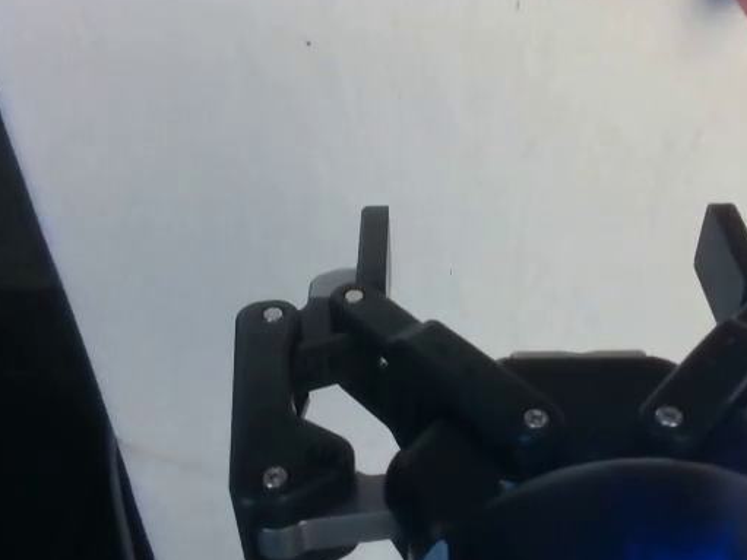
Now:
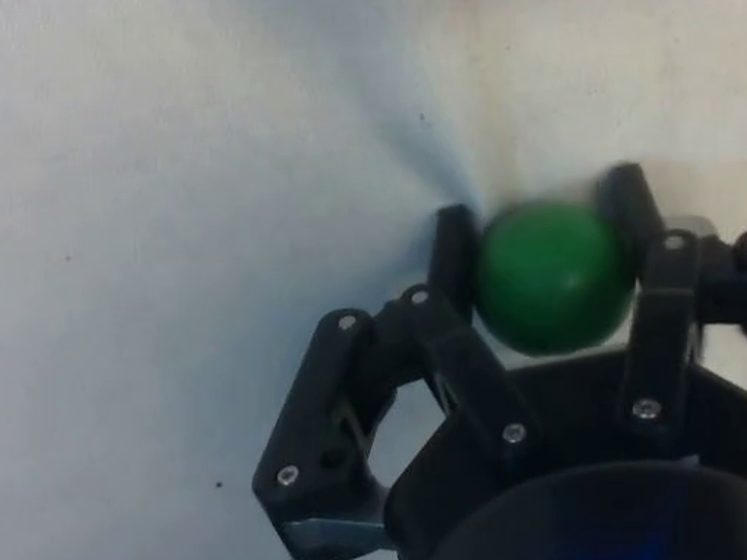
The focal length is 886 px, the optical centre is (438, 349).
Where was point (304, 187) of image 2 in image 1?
out of view
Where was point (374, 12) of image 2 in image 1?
out of view
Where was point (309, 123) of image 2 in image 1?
out of view
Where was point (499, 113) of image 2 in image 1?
out of view
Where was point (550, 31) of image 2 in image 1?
out of view
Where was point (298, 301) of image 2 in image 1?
out of view
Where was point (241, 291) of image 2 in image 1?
out of view
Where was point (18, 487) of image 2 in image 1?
[188, 12]
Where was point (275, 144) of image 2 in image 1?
out of view
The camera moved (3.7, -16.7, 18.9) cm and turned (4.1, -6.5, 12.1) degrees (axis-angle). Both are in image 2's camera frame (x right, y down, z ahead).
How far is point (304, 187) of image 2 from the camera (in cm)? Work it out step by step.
Same point in image 1: out of view, so can't triangulate
Depth ≈ 24.9 cm
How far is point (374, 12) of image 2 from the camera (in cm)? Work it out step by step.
Same point in image 1: out of view, so can't triangulate
Depth ≈ 22.1 cm
